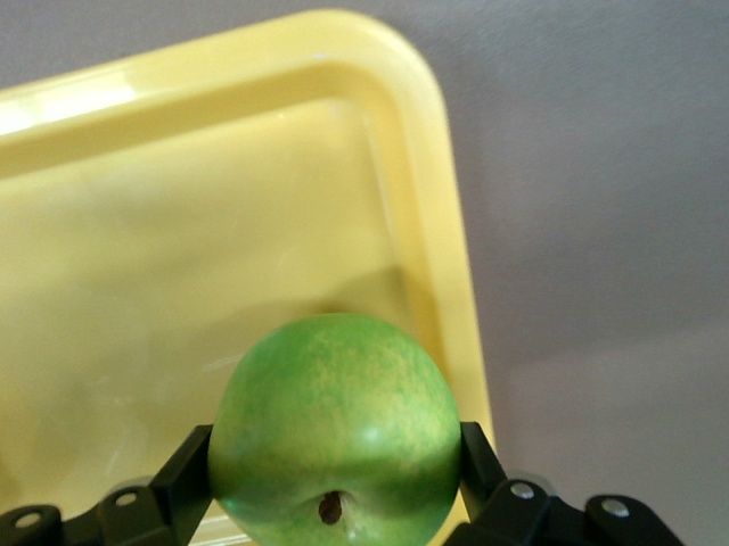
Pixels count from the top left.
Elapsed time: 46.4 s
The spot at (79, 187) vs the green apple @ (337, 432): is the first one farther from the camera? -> Yes
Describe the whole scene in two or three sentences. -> A black gripper holds a green apple between its two fingers. Behind it is a shiny yellow tray with a rounded corner, resting on a plain grey surface.
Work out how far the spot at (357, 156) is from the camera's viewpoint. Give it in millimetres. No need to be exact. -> 164 mm
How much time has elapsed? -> The elapsed time is 46.4 seconds.
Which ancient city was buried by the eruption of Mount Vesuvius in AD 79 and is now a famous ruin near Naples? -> Pompeii
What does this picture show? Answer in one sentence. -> It shows a close view of a green fruit gripped by black fingers over a yellow tray on a grey surface.
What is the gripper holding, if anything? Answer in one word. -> Apple
